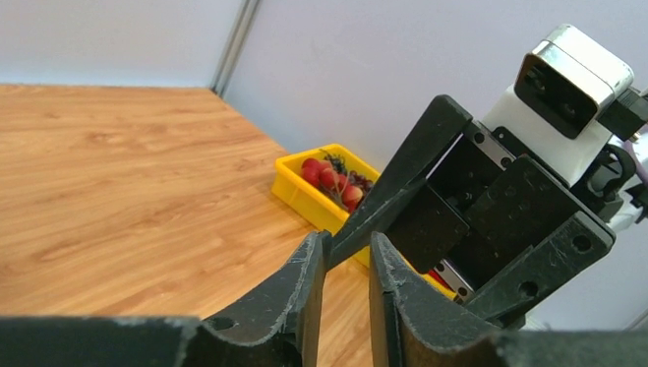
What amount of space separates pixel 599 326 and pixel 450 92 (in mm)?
524

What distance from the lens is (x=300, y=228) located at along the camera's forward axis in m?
0.71

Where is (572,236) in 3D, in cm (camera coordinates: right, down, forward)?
(11.5, 2.4, 18.8)

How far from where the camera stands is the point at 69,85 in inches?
30.77

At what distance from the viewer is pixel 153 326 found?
0.117 ft

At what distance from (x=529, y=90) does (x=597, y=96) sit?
3.6 centimetres

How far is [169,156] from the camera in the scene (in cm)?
71.1

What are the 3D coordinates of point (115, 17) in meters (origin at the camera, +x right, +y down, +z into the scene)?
(-0.364, -0.291, 0.767)

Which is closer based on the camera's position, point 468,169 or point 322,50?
point 468,169

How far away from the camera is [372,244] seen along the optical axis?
128 mm

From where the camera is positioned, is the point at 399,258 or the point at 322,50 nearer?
the point at 399,258

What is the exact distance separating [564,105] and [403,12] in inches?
28.08

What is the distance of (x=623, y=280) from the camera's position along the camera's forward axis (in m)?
0.73

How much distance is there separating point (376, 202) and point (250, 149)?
67.0 cm

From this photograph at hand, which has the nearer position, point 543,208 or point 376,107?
point 543,208

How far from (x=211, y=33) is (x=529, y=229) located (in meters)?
0.90

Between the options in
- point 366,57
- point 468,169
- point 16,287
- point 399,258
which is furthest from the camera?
point 366,57

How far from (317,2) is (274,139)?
1.056 feet

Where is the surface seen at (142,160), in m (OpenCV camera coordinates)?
(-0.277, -0.034, 0.668)

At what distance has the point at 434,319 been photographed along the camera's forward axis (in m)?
0.07

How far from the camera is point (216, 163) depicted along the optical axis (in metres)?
0.76

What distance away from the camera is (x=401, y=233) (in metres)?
0.26

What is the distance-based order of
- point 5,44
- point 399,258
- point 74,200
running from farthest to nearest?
point 5,44 > point 74,200 > point 399,258
